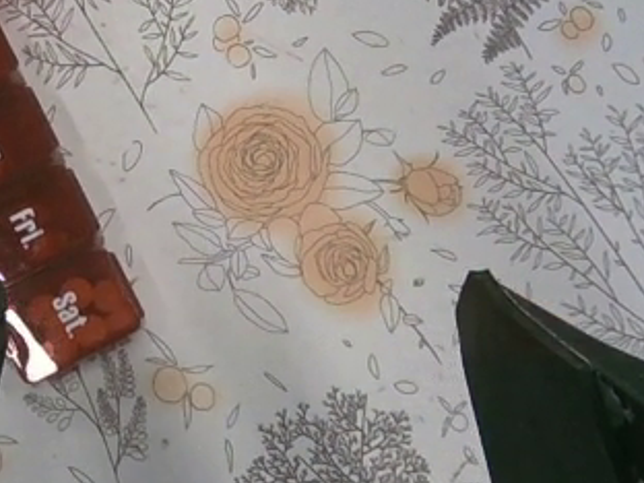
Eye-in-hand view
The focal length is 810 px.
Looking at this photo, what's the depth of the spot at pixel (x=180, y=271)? In this image, the depth of the spot at pixel (x=180, y=271) is roughly 25.9 cm.
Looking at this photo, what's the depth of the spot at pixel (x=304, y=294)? In this image, the depth of the spot at pixel (x=304, y=294) is roughly 26.4 cm.
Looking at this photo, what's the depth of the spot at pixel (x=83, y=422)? In this image, the depth of the spot at pixel (x=83, y=422) is roughly 24.8 cm.
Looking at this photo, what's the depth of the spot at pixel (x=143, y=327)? In this image, the depth of the spot at pixel (x=143, y=327) is roughly 25.5 cm.
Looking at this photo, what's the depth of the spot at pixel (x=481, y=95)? In this image, the depth of the spot at pixel (x=481, y=95) is roughly 28.1 cm.
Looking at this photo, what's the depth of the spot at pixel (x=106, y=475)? In this image, the depth of the spot at pixel (x=106, y=475) is roughly 24.8 cm.
